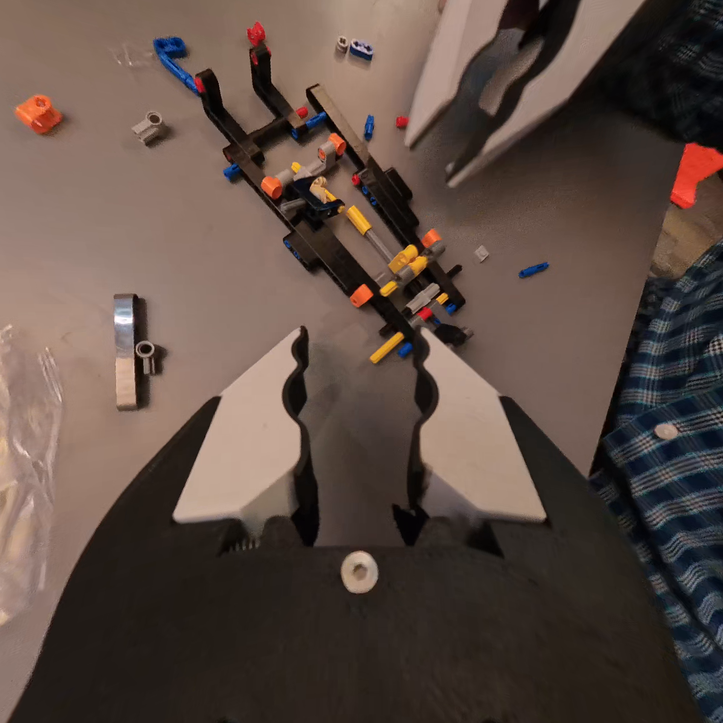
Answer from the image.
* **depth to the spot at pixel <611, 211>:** 24.7 cm
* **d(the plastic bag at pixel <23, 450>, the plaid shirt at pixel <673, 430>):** 34.2 cm
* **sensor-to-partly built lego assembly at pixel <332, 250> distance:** 16.9 cm
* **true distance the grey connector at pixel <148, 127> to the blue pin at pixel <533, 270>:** 24.1 cm
